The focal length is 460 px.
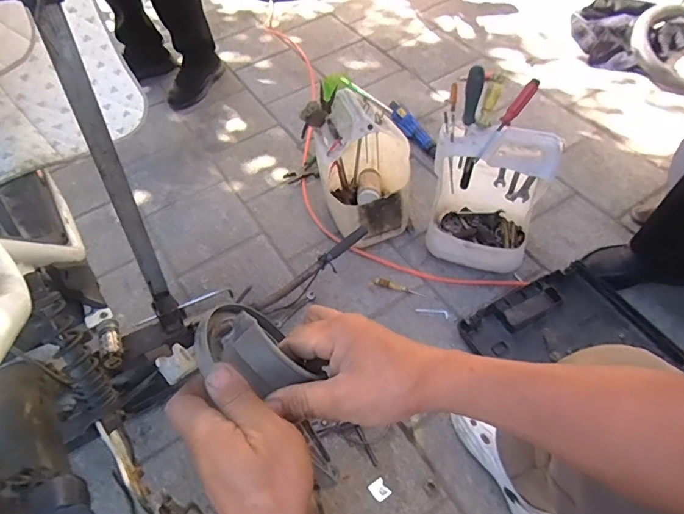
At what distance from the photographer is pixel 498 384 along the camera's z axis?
32.4 cm

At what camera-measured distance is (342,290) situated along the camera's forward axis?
1.069 meters

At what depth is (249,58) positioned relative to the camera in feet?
5.937

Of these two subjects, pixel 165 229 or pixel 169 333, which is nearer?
pixel 169 333

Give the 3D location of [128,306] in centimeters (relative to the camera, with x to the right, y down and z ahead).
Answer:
(-51.0, 11.7, 110.2)

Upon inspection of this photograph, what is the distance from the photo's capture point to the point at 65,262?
70.2 centimetres

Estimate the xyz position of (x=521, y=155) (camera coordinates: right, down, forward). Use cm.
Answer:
(35.7, -20.2, 91.4)

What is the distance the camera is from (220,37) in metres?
1.983

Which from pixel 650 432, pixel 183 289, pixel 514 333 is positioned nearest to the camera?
pixel 650 432

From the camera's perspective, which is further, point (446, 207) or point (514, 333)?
point (446, 207)

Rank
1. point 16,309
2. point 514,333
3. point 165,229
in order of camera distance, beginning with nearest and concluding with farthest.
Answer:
point 16,309 → point 514,333 → point 165,229

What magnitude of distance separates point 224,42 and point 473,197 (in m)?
1.396

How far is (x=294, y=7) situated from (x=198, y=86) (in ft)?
2.544

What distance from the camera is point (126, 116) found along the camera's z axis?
114.8 cm

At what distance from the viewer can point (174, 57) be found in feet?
5.834

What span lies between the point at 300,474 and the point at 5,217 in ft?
2.607

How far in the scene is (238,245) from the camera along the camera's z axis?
3.866 feet

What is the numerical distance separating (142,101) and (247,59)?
0.749 m

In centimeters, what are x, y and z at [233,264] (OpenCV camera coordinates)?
(-26.7, 1.7, 113.7)

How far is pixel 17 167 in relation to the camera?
937 mm

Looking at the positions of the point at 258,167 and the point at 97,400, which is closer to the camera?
the point at 97,400

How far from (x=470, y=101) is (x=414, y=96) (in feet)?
2.144

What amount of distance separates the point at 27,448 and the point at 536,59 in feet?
6.446
